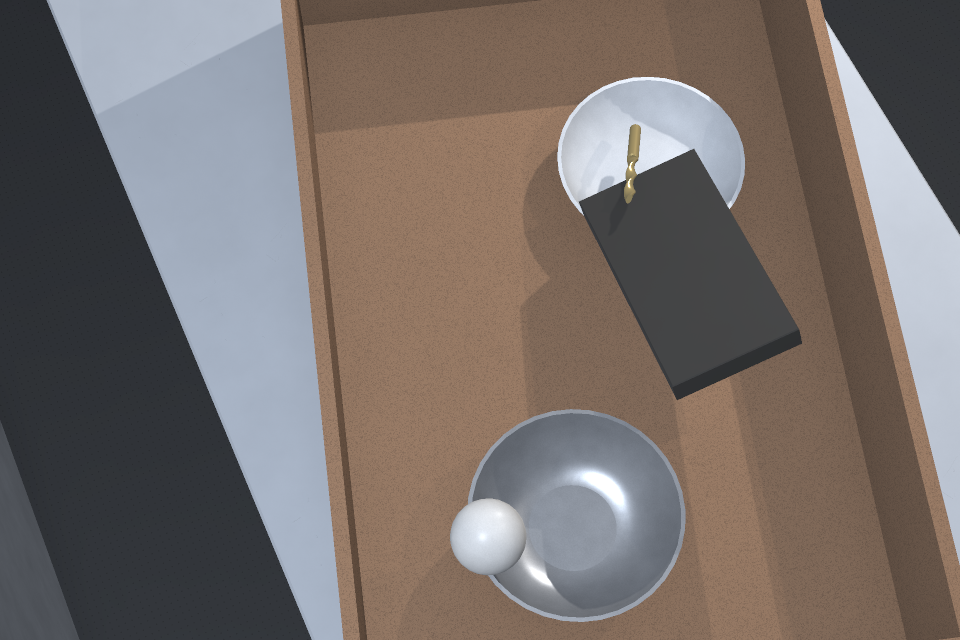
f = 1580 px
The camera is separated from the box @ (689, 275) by 3.7 feet.
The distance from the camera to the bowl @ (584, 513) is 3.8 feet.
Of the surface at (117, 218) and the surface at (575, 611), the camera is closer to the surface at (575, 611).
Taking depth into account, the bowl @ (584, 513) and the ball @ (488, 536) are 0.4 feet apart.
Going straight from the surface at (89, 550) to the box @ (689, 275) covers 3.7 feet.
